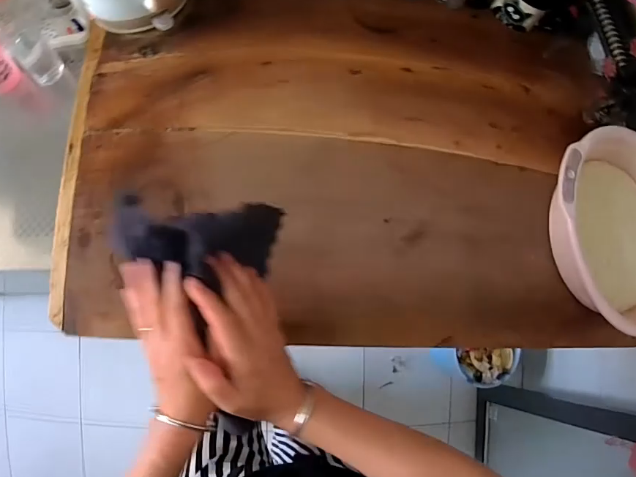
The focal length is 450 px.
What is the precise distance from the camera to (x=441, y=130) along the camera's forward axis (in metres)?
0.633

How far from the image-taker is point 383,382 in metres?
1.315

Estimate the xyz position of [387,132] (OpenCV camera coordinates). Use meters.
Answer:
(0.099, -0.149, 0.616)

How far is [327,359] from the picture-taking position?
5.700ft

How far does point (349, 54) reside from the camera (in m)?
0.640

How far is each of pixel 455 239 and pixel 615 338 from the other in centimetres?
36.1

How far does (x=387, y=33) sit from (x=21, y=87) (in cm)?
62.1

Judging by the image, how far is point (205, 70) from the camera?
616 mm

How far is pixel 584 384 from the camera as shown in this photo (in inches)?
39.74

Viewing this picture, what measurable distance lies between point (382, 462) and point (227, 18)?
0.642 metres

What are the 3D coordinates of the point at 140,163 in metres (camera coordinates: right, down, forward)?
(-0.233, -0.105, 0.563)

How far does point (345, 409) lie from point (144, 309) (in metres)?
0.200

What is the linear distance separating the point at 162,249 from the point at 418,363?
1.144m

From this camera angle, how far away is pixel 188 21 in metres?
0.627

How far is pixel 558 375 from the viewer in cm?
113.6

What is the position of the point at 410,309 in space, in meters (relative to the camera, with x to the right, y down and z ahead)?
(0.121, 0.090, 0.576)

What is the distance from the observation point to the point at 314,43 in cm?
64.0

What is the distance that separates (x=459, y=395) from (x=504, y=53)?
3.538ft
